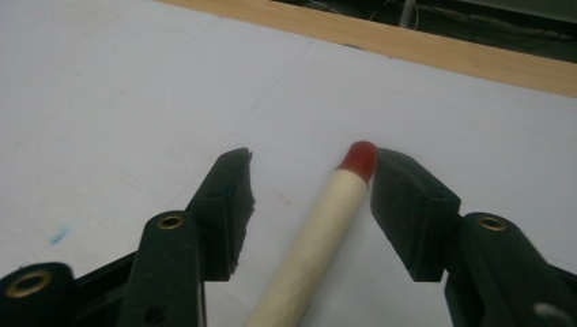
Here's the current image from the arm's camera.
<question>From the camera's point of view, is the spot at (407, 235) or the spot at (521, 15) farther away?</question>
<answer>spot at (521, 15)</answer>
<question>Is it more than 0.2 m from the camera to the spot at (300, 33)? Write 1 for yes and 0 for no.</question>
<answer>1</answer>
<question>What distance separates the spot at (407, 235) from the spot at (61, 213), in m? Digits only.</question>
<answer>0.208</answer>
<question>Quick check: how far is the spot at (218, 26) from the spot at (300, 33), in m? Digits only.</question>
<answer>0.093</answer>
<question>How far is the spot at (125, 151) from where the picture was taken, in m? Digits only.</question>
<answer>0.218</answer>
